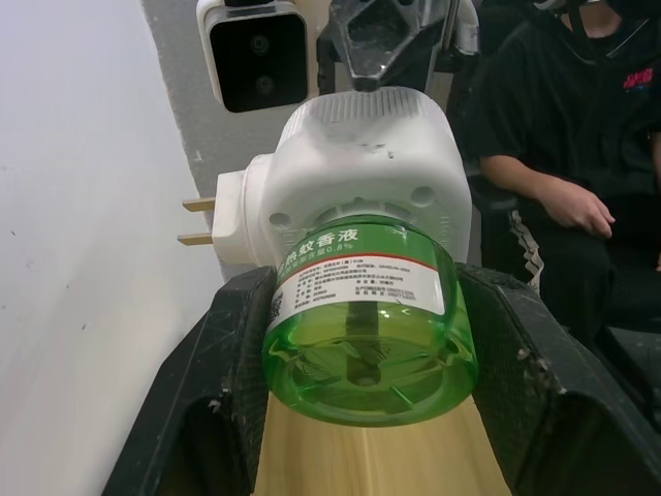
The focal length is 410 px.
Q1. Can you estimate how far the liquid bottle located at [362, 321] is from the point at [469, 282] (cm)? Just the number.
A1. 2.8

Q2. Report the depth value at the liquid bottle located at [362, 321]. (in cm) Just the number.
A2. 6.6

Q3. Is the distance from the camera to the point at [522, 220] greater than the distance to the point at [52, 450]?
A3. Yes.

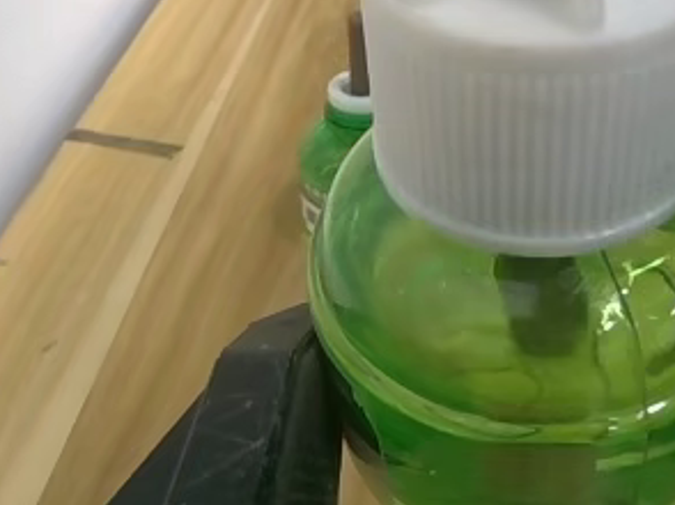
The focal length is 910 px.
Q4. Can you estimate how far the point at [600, 356] is from the point at [76, 33] (cm)? Just the number.
A4. 34.7

Q5. Report the depth value at the point at [47, 301]. (in cm) Just the number.
A5. 28.9

Q6. Is the distance from the camera to the point at [239, 306] greater than the distance to the point at [600, 356]?
A6. Yes.

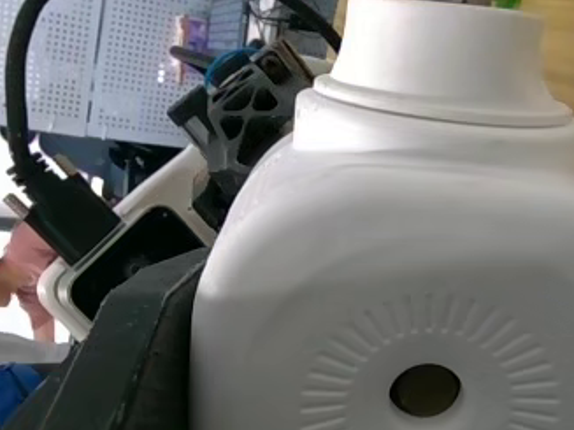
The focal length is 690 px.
Q7. Can you estimate how far the point at [322, 320] is from the heater located at [434, 387] (cm)? Just the number.
A7. 1.8

Q8. Report the depth value at the point at [536, 304]. (in cm) Just the number.
A8. 7.3

